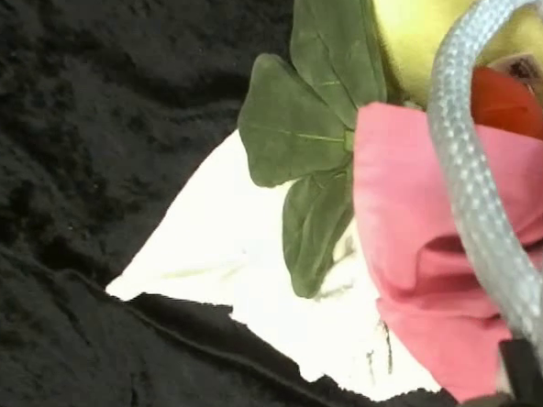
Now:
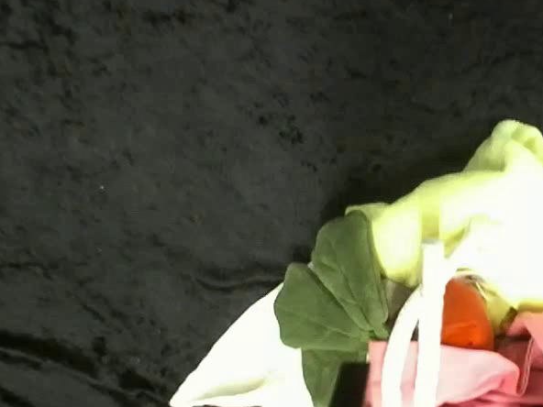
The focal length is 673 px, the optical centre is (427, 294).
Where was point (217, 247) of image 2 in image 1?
[169, 55]
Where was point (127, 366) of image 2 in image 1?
[55, 234]
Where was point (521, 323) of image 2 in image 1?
out of view
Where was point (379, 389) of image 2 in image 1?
[367, 217]
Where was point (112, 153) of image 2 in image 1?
out of view
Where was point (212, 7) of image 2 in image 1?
out of view
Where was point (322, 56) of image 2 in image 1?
out of view
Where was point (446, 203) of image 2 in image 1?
out of view
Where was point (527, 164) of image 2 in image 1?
out of view
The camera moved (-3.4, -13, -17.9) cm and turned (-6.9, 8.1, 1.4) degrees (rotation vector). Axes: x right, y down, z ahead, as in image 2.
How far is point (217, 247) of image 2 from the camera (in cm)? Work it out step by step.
In image 1: (169, 55)
Lens distortion: small
Corrected for the turn = (169, 55) rotated by (6.9, -8.1, -1.4) degrees = (27, -54)
Parallax in y = -54 - 247 = -301 px
Pixels from centre = -54 - 294 = -348 px
Depth = (focal length * move down - pixels from centre * move ahead) / parallax = (673 * (-13) - (-348) * (-17.9)) / (-301) = (-8749 - 6229.2) / (-301) = -14978.2 / (-301) = 49.8 cm
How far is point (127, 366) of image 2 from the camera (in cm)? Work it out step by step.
In image 1: (55, 234)
Lens distortion: small
Corrected for the turn = (55, 234) rotated by (6.9, -8.1, -1.4) degrees = (-92, 152)
Parallax in x = -92 - 127 = -219 px
Pixels from centre = -92 - 427 = -519 px
Depth = (focal length * move right - pixels from centre * move ahead) / parallax = (673 * (-3.4) - (-519) * (-17.9)) / (-219) = (-2288.2 - 9290.1) / (-219) = -11578.3 / (-219) = 52.9 cm
